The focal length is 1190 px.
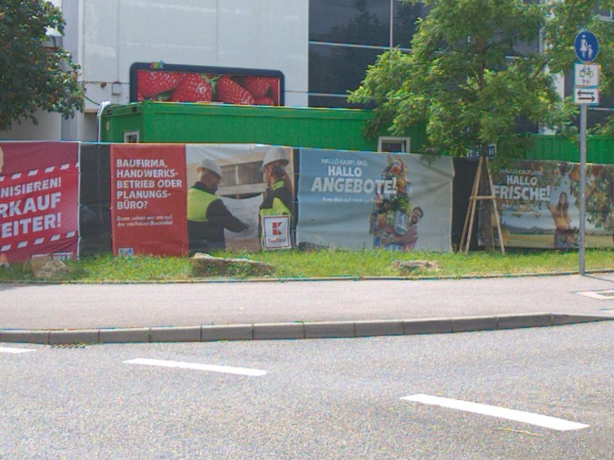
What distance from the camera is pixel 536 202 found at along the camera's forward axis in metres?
23.9

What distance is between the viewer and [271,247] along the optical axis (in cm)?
2073

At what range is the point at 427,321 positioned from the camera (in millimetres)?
12006

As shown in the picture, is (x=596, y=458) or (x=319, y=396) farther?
(x=319, y=396)

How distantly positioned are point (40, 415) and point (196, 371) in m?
1.92

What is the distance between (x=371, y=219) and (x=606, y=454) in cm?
1546

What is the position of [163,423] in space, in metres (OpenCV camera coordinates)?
(-0.95, 1.22, 7.84)

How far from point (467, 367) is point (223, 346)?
8.52ft

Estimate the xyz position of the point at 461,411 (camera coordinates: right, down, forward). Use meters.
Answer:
(1.03, 1.15, 7.99)

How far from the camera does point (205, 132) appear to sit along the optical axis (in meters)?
21.6

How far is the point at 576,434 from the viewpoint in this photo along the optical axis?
729 centimetres

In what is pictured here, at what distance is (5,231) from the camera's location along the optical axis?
18500mm

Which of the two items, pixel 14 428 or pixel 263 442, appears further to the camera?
pixel 14 428

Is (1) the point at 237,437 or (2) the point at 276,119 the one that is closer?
(1) the point at 237,437

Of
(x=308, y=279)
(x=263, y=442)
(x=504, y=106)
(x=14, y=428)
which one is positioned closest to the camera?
(x=263, y=442)

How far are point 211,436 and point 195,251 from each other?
1259 centimetres

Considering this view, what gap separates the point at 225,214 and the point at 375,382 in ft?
36.8

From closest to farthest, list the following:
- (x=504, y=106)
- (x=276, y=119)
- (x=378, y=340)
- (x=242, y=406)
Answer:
(x=242, y=406), (x=378, y=340), (x=504, y=106), (x=276, y=119)

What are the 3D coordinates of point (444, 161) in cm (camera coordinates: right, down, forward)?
(266, -127, 2293)

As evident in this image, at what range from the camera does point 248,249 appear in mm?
20480

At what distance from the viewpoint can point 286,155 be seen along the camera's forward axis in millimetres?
20951

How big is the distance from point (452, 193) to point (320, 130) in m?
2.80

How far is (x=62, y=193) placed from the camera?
18.7 meters
